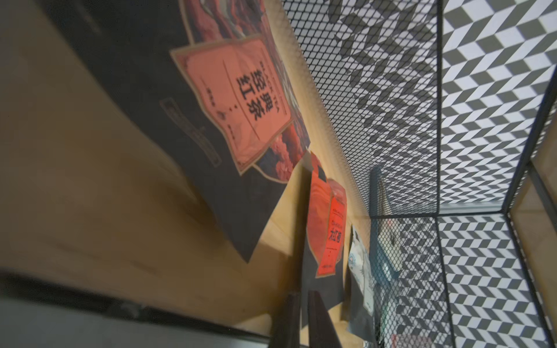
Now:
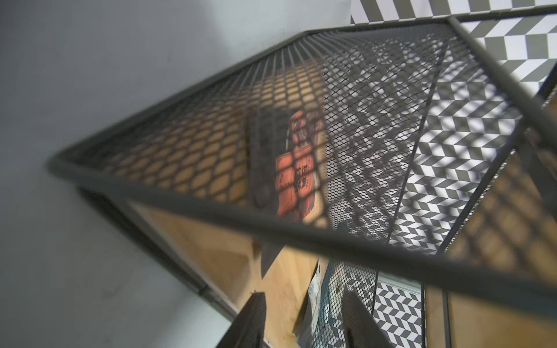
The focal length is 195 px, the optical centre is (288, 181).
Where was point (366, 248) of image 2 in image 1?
moved
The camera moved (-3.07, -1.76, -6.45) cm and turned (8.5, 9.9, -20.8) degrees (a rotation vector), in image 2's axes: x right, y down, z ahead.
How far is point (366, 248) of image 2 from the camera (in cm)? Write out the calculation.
In image 1: it moved, so can't triangulate
Depth by eye ≈ 3.9 cm
